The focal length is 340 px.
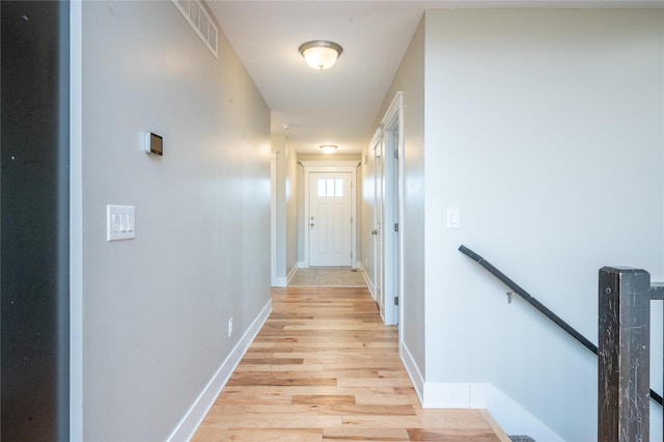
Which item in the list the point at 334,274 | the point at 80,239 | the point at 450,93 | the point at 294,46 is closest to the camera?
the point at 80,239

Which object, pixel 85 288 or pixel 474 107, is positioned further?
pixel 474 107

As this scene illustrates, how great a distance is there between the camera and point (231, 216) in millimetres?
2521

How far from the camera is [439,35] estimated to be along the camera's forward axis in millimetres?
2082

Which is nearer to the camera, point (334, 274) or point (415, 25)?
point (415, 25)

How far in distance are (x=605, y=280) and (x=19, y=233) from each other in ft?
5.46

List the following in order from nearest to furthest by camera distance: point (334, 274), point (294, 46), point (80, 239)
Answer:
point (80, 239), point (294, 46), point (334, 274)

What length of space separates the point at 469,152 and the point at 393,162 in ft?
4.96

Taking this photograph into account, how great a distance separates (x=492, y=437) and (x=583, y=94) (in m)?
2.05

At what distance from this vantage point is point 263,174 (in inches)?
141

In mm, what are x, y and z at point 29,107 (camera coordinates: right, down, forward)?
(-810, -304, 924)

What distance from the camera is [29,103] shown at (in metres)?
0.92

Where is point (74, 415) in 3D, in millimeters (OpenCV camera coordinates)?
(-785, 592, 1050)

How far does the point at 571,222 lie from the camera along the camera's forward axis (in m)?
2.10

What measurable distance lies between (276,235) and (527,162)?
3918 mm

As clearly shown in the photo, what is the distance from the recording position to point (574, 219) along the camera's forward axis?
2.10m

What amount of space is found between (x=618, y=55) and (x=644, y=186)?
2.67 ft

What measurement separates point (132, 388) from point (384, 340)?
7.48ft

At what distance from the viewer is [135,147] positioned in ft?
4.35

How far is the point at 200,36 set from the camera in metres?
1.94

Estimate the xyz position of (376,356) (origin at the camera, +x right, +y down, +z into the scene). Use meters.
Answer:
(0.36, 1.11, 2.82)

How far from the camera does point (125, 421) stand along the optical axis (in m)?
1.26
